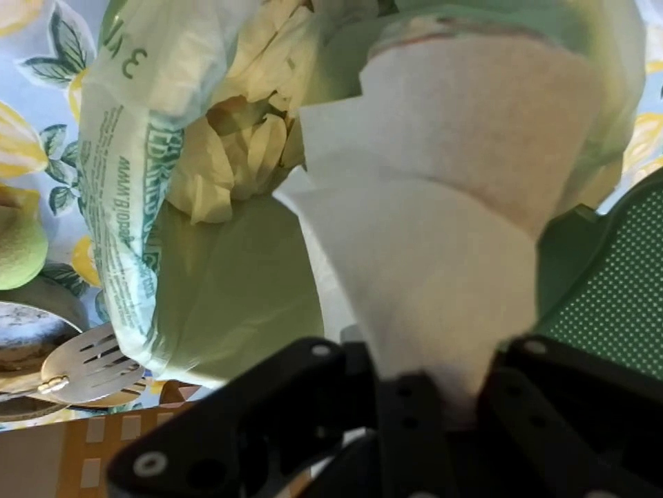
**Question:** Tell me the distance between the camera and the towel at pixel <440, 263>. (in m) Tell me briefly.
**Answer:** 0.135 meters or so.

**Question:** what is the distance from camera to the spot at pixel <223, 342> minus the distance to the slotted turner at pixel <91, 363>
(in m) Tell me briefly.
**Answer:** That's about -0.159 meters.

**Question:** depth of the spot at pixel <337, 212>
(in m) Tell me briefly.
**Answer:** The depth is 0.154 meters.

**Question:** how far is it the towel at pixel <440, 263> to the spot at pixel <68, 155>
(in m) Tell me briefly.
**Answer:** Straight line: 0.367 meters.

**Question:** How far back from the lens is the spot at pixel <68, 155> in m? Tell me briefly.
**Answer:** Depth: 0.400 meters.

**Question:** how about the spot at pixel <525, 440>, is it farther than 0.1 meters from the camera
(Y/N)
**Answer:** N

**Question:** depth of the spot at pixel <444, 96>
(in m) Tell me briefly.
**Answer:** 0.157 meters, roughly.

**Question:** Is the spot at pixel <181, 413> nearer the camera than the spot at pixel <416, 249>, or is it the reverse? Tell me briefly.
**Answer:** Closer: the spot at pixel <181, 413>

